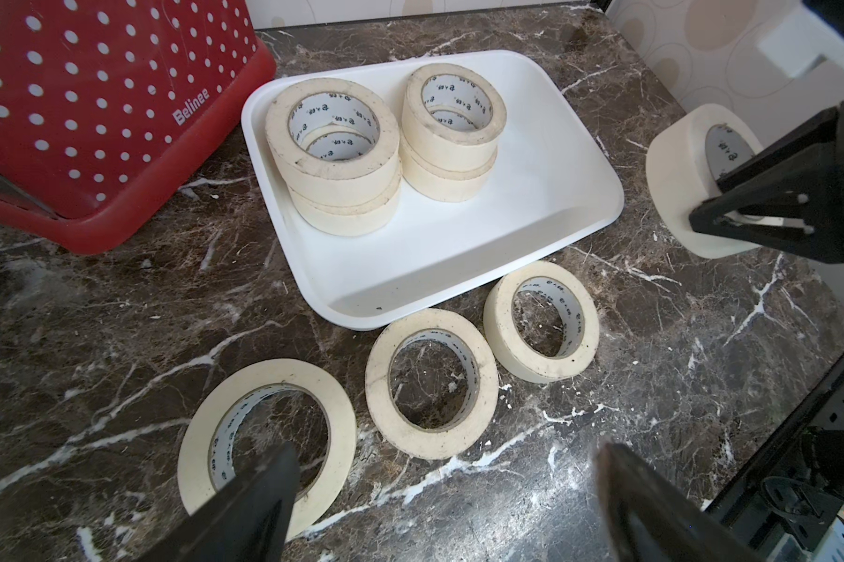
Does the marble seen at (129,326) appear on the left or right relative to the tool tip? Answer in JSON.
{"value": "left"}
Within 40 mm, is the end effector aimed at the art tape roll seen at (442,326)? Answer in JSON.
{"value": false}
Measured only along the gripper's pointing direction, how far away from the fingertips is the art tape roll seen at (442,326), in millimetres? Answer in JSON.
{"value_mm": 175}
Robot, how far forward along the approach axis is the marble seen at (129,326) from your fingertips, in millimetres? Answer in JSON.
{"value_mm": 157}
